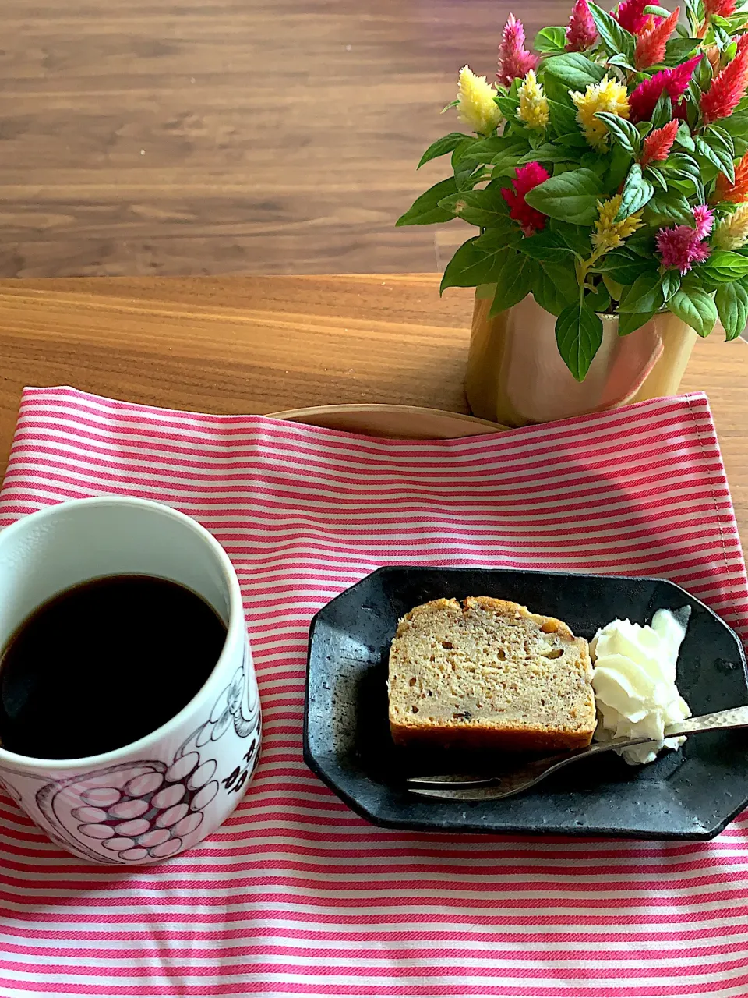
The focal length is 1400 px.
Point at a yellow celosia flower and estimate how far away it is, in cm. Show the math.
Location: (598, 103)
Endpoints: (587, 139), (611, 80)
Span in pixels = √((611 - 587)² + (139 - 80)²) = 64 px
Actual span ≈ 2.7 cm
Depth = focal length × actual span / span in pixels = 1400 × 2.7 / 64 = 59.1 cm
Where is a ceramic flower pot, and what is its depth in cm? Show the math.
Location: (541, 371)
Endpoints: (467, 367), (687, 362)
Span in pixels = √((687 - 467)² + (367 - 362)²) = 220 px
Actual span ≈ 11.0 cm
Depth = focal length × actual span / span in pixels = 1400 × 11.0 / 220 = 70.0 cm
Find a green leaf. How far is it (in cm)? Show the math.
Location: (569, 196)
Endpoints: (524, 199), (602, 195)
Span in pixels = √((602 - 524)² + (199 - 195)²) = 78 px
Actual span ≈ 3.4 cm
Depth = focal length × actual span / span in pixels = 1400 × 3.4 / 78 = 61.0 cm
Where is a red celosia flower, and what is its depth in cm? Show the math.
Location: (659, 85)
Endpoints: (631, 112), (700, 59)
Span in pixels = √((700 - 631)² + (112 - 59)²) = 87 px
Actual span ≈ 3.7 cm
Depth = focal length × actual span / span in pixels = 1400 × 3.7 / 87 = 59.5 cm
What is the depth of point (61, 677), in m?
0.575
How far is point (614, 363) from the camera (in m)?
0.680
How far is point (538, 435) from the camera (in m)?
0.708
